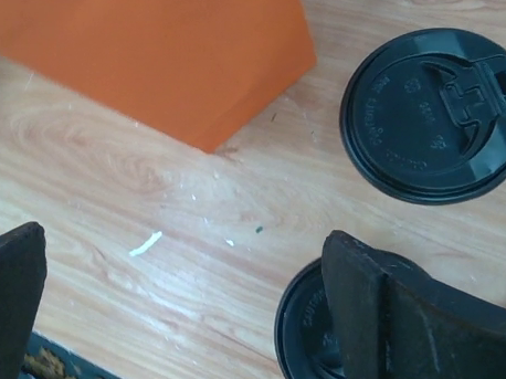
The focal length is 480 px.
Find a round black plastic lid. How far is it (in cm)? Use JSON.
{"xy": [439, 99], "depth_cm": 23.0}
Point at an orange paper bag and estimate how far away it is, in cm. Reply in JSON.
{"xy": [143, 6], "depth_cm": 18.6}
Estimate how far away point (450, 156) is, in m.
0.224
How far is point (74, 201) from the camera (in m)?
0.419
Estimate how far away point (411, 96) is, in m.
0.233
